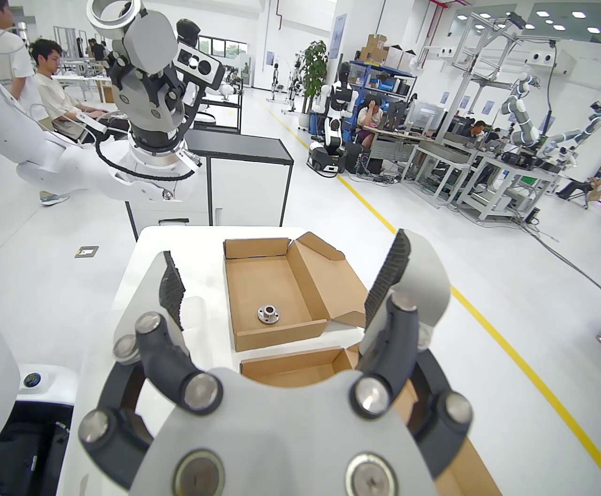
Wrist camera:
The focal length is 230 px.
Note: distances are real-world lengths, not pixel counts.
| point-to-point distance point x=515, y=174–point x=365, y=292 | 3.68 metres |
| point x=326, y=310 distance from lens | 0.55 metres |
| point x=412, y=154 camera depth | 3.77 metres |
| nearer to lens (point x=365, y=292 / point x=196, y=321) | Point x=196, y=321 |
